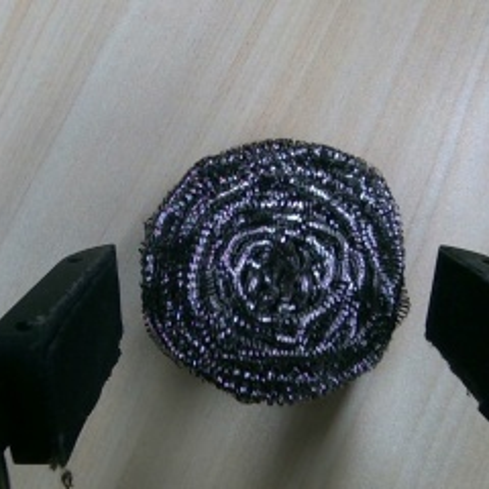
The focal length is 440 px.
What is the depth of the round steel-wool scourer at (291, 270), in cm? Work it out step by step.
Physical size ≈ 5.4 cm
Opposite edges: (141, 280), (401, 264)
Apparent size = √((401 − 141)² + (280 − 264)²) = 260 px
Distance = focal length × physical size ÷ apparent size = 440 × 5.4 ÷ 260 = 9.1 cm
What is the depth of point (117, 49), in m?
0.130
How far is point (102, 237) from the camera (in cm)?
12.6
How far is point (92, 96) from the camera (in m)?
0.129
